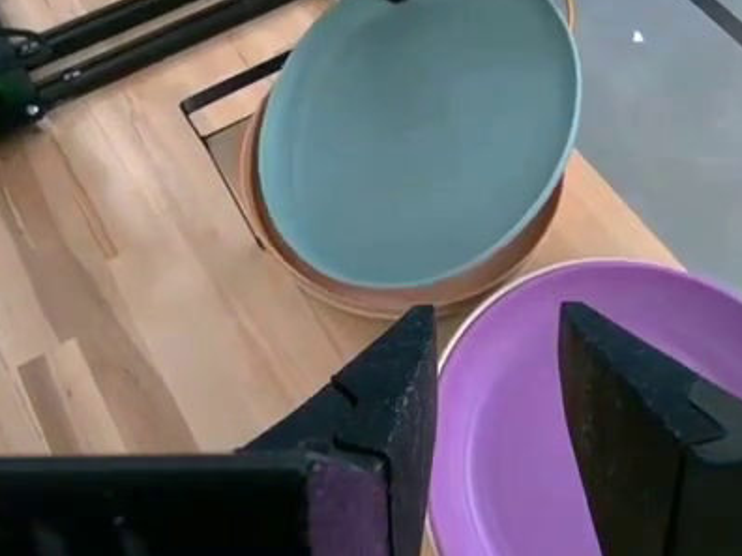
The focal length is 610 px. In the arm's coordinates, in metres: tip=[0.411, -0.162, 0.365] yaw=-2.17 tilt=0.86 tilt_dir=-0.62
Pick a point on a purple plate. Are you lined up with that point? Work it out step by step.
Purple plate: at (504, 498)
Going straight down, the gripper lands at: (457, 466)
Offset right in the picture ≈ 0.023 m
Offset up in the picture ≈ -0.014 m
Picture right, in the arm's axes = (cos(yaw), sin(yaw)) = (cos(-2.17), sin(-2.17)) = (-0.564, -0.826)
Picture up, in the arm's axes = (-sin(yaw), cos(yaw)) = (0.826, -0.564)
Move = offset right × picture right + offset up × picture up = 0.023 × (-0.564, -0.826) + (-0.014) × (0.826, -0.564) = (-0.025, -0.011) m
Target = tip + move = (0.411, -0.162) + (-0.025, -0.011) = (0.386, -0.173) m
Length of the move = √((-0.025)² + (-0.011)²) = 0.027 m
Lined up (within 0.02 m)? 0.027 ≥ 0.02, so no
